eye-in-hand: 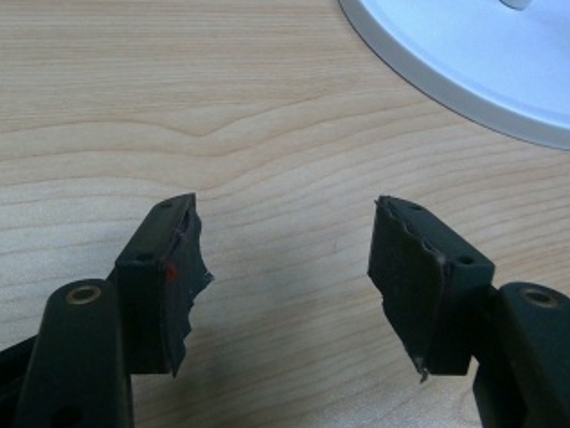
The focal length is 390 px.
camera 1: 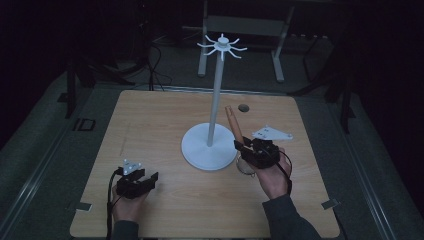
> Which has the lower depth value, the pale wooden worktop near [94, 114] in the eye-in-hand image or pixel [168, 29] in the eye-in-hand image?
The pale wooden worktop near [94, 114] in the eye-in-hand image is nearer.
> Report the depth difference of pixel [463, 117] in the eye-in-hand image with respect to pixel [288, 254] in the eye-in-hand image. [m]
Pixel [463, 117] in the eye-in-hand image is 0.058 m farther back.
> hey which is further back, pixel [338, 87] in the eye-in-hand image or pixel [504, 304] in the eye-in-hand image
Pixel [338, 87] in the eye-in-hand image is farther.
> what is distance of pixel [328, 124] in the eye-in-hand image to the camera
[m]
Estimated at 0.171 m.
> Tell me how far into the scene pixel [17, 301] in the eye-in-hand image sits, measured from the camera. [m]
Depth: 0.107 m.
